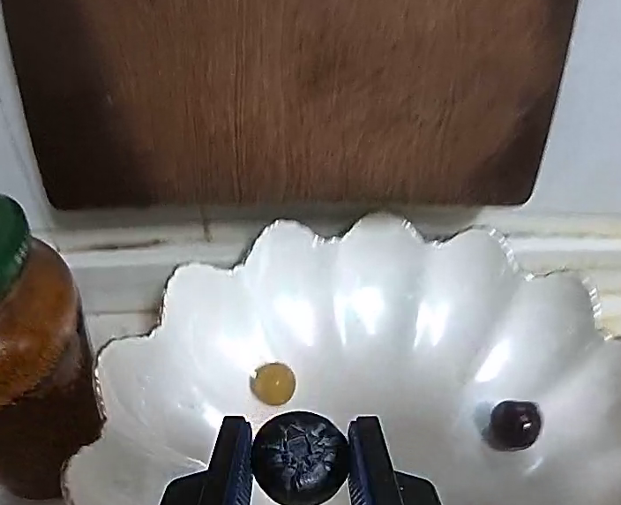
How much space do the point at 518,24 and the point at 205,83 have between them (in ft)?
0.486

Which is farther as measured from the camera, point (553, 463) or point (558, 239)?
point (558, 239)

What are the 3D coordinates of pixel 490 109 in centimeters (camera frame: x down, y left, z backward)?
(-7.2, -8.9, -25.3)

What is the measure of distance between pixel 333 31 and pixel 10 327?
18.5 cm

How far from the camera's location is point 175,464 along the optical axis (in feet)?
0.798

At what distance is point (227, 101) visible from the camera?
0.247 meters

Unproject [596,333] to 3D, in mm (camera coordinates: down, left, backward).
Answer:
(42, -160, -270)

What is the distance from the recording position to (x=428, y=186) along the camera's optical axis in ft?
0.923

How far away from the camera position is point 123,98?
0.794 feet

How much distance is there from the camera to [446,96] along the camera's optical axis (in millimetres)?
249

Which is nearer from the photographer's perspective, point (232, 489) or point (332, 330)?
point (232, 489)

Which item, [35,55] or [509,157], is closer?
[35,55]

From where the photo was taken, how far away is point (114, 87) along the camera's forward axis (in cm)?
23.8

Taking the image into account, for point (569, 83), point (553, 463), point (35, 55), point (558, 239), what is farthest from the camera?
point (558, 239)

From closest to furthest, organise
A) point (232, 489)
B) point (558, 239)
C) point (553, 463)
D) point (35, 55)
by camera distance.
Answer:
point (232, 489)
point (35, 55)
point (553, 463)
point (558, 239)

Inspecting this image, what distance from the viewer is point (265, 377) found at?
288 millimetres

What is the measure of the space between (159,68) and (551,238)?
27.6cm

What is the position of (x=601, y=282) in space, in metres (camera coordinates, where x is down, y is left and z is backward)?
(0.020, -0.219, -0.366)

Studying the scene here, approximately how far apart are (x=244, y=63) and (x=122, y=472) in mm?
191

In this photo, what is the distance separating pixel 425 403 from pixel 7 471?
0.228 metres

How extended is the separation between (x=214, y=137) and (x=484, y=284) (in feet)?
0.579

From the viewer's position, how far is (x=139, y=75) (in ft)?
0.773

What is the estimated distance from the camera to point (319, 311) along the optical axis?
31.6 centimetres
